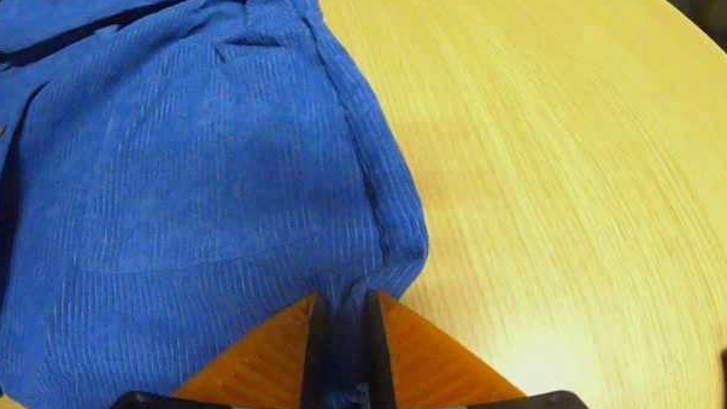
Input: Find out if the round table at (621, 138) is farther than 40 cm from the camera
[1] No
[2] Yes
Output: 1
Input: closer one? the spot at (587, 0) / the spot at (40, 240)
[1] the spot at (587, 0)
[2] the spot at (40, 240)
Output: 2
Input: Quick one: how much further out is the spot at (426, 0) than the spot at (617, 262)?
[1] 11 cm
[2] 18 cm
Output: 1
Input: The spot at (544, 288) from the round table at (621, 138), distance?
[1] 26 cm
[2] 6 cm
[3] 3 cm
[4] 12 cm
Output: 4
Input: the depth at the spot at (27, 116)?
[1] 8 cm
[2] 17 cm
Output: 2
